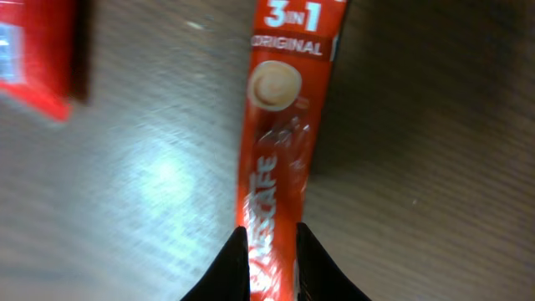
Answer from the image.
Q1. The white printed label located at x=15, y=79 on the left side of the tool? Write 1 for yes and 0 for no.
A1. 1

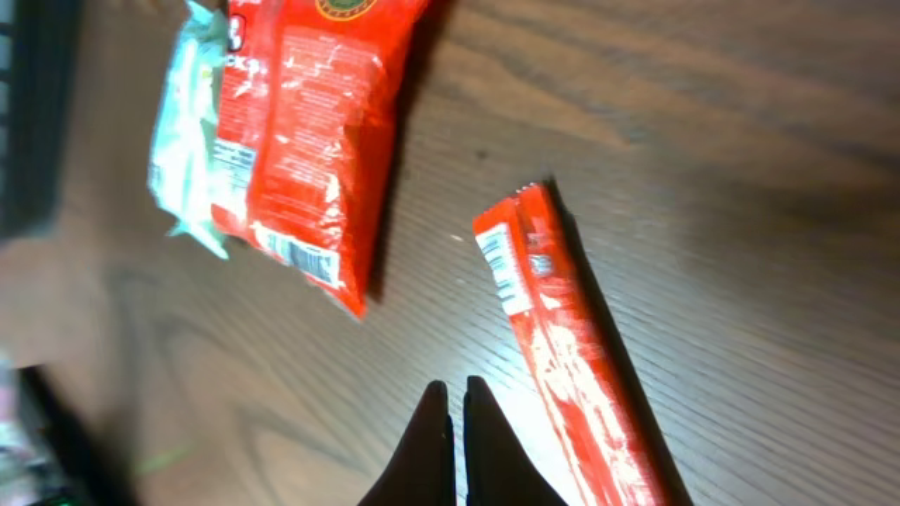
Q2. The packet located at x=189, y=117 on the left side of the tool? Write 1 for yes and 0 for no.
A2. 1

